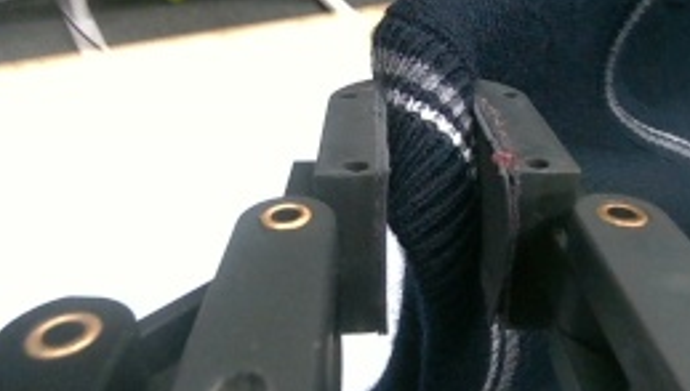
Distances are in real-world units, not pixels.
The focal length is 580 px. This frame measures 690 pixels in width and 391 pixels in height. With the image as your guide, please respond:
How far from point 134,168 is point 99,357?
0.895ft

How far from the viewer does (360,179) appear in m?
0.085

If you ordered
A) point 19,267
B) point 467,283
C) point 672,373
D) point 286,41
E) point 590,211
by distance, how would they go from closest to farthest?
1. point 672,373
2. point 590,211
3. point 467,283
4. point 19,267
5. point 286,41

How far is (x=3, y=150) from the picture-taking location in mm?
314

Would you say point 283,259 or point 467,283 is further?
point 467,283

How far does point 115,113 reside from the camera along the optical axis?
14.19 inches

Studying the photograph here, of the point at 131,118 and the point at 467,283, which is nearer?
the point at 467,283

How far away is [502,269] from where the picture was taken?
0.296 feet

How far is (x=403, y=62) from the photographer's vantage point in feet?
0.376

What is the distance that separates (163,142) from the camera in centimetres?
33.4

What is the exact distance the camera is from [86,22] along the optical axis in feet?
5.012

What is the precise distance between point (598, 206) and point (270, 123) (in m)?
0.294

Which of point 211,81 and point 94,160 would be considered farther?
point 211,81

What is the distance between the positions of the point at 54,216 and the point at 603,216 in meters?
0.273

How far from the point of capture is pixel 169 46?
17.13 inches

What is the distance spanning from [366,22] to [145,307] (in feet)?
1.069

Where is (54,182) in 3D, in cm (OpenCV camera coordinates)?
(-14.6, -0.7, 30.4)

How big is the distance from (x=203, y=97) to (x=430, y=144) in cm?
29.1

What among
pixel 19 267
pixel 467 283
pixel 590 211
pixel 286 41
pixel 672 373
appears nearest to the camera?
pixel 672 373

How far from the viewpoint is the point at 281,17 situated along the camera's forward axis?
1777 mm

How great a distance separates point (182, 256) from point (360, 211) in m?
0.212

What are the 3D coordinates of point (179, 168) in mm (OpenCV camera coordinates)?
(-89, -15, 321)

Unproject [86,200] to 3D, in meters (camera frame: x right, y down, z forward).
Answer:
(-0.127, 0.002, 0.297)
